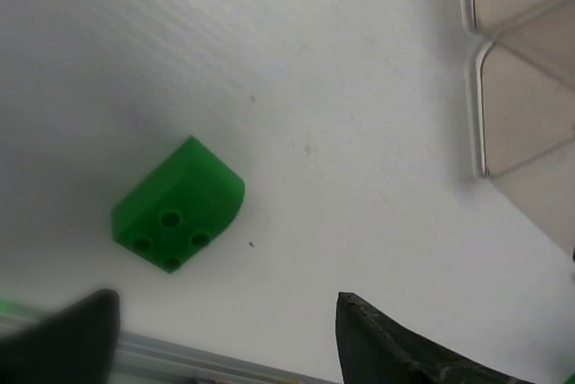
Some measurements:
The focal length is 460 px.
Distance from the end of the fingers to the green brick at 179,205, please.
4.3 cm

